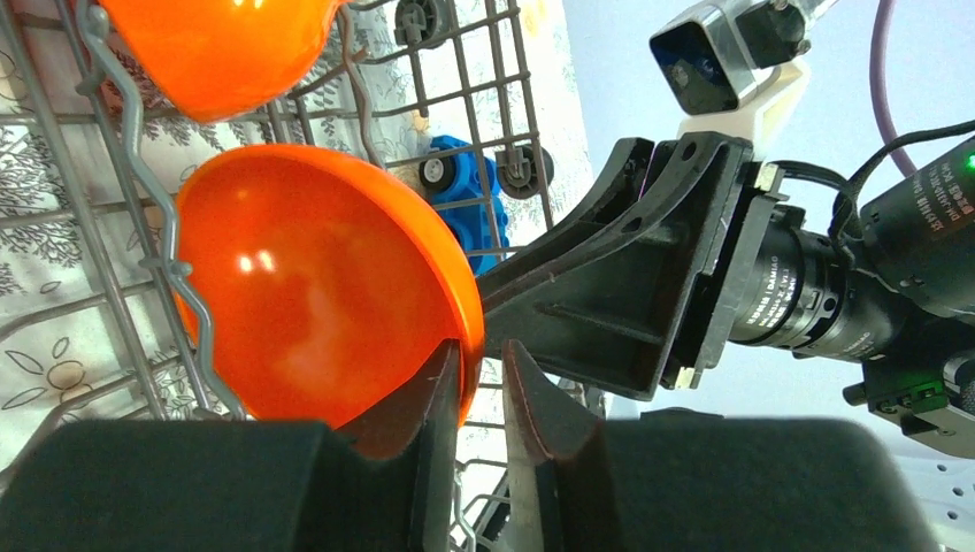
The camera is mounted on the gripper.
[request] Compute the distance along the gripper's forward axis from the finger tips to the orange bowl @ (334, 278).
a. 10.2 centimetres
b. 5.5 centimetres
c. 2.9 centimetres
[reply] c
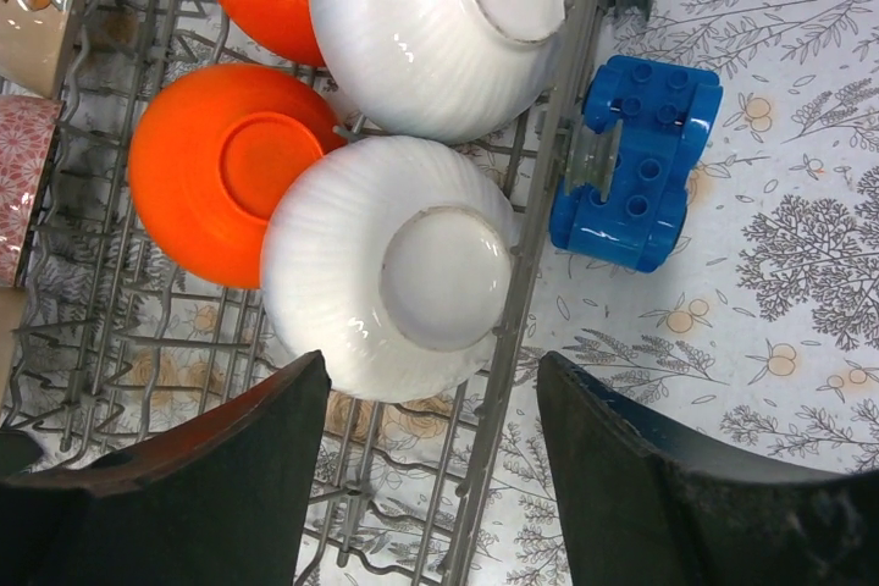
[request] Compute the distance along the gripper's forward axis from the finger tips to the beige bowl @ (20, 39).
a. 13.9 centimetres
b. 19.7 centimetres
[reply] b
